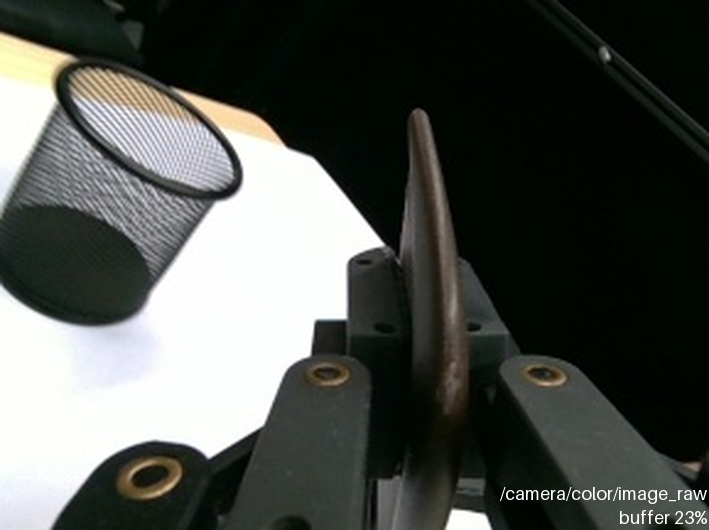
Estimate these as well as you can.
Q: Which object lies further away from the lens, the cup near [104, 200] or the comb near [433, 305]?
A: cup
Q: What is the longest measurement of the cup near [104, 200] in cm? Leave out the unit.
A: 12.8
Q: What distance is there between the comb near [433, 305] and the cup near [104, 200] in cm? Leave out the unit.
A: 19.0
